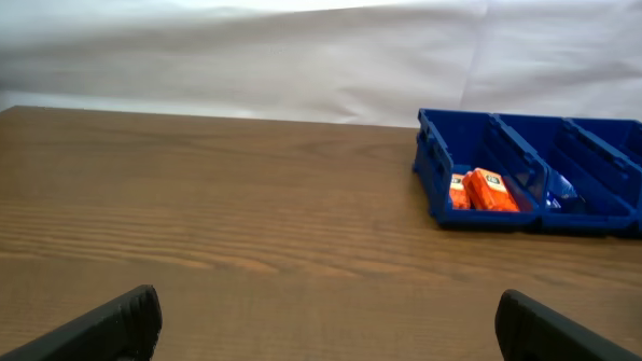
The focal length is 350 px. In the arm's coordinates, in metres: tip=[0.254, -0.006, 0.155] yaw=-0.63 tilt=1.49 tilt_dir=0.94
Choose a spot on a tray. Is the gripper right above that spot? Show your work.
Tray: pixel (587, 203)
Going straight down, the gripper lands: below the picture
Gap right in the picture ≈ 0.302 m
Gap up in the picture ≈ 0.289 m
Picture right, in the arm's axes = (cos(yaw), sin(yaw)) = (cos(-0.63), sin(-0.63)) = (0.808, -0.589)
Picture up, in the arm's axes = (-sin(yaw), cos(yaw)) = (0.589, 0.808)
Move = gap right × picture right + gap up × picture up = 0.302 × (0.808, -0.589) + 0.289 × (0.589, 0.808) = (0.414, 0.056) m
Target = tip + move = (0.254, -0.006) + (0.414, 0.056) = (0.668, 0.050) m
Length of the move = √(0.414² + 0.056²) = 0.418 m
Lined up (within 0.02 m)? 0.418 ≥ 0.02, so no
